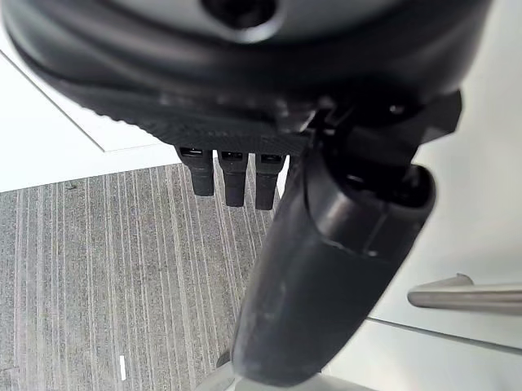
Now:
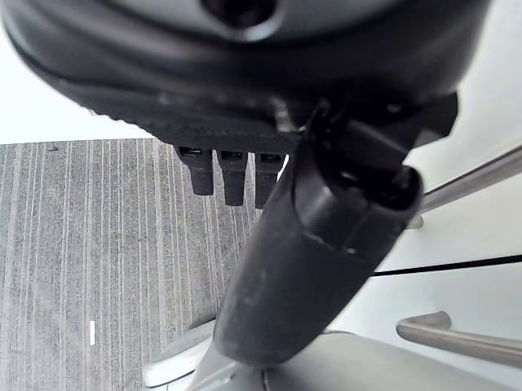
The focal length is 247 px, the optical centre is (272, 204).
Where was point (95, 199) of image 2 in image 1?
[114, 232]
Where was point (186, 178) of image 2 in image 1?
[200, 202]
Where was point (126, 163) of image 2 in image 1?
[141, 193]
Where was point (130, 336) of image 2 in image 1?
[158, 368]
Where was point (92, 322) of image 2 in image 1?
[121, 356]
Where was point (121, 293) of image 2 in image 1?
[147, 325]
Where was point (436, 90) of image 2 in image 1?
on the gripper
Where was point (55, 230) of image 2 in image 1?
[79, 267]
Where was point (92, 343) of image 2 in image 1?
[123, 378]
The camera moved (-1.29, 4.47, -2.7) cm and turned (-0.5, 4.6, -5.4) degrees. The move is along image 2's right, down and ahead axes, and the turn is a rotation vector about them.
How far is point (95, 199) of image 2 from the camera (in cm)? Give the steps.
Match in image 1: (114, 232)
Lens distortion: small
With the camera's turn undone = (114, 232) rotated by (0.5, -4.6, 5.4) degrees = (83, 215)
Shift in y = 215 - 199 = 16 px
Pixels from centre = 215 - 204 = 11 px
Depth = (focal length * move down - pixels from centre * move ahead) / shift = (247 * 4.47 - 11 * (-2.7)) / 16 = (1104.09 - (-29.7)) / 16 = 1133.79 / 16 = 70.9 cm
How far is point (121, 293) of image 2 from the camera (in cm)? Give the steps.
Match in image 1: (147, 325)
Lens distortion: small
With the camera's turn undone = (147, 325) rotated by (0.5, -4.6, 5.4) degrees = (110, 314)
Shift in y = 314 - 293 = 21 px
Pixels from centre = 314 - 204 = 110 px
Depth = (focal length * move down - pixels from centre * move ahead) / shift = (247 * 4.47 - 110 * (-2.7)) / 21 = (1104.09 - (-297)) / 21 = 1401.09 / 21 = 66.7 cm
